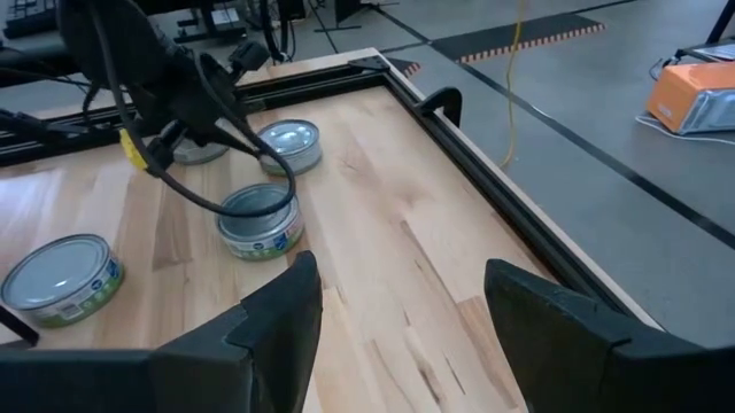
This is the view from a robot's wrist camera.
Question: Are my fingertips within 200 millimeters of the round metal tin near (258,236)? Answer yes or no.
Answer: No

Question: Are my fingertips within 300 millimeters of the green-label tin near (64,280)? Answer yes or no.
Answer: No

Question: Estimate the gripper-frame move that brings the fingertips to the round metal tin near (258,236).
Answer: Left by 119 millimeters, then down by 94 millimeters, then forward by 228 millimeters

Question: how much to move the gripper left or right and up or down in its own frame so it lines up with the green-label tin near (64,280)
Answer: Left by 285 millimeters, then down by 119 millimeters

